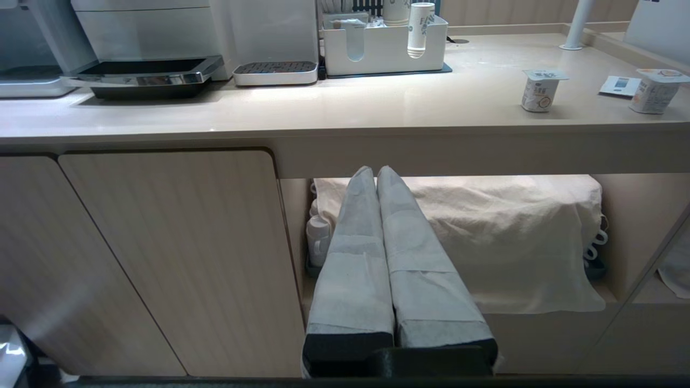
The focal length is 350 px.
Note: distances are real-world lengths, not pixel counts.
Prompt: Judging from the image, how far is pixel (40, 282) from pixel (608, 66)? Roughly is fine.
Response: 148 cm

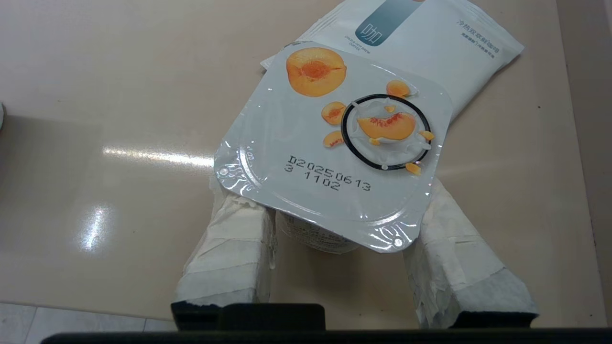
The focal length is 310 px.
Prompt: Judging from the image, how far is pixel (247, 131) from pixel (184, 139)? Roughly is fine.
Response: 7 cm

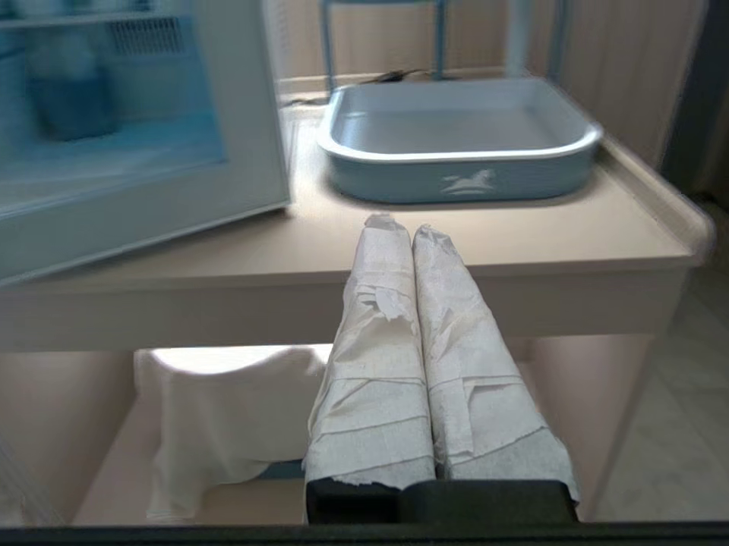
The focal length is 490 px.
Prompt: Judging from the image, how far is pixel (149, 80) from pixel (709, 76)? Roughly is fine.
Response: 230 cm

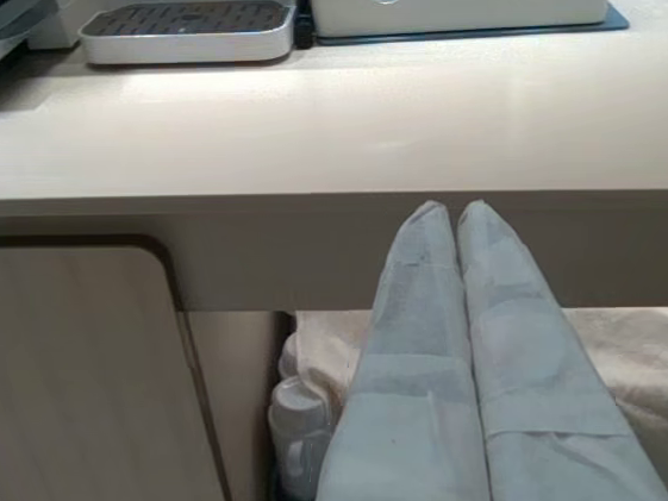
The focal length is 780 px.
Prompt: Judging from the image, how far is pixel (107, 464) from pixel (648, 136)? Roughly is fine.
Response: 51 cm

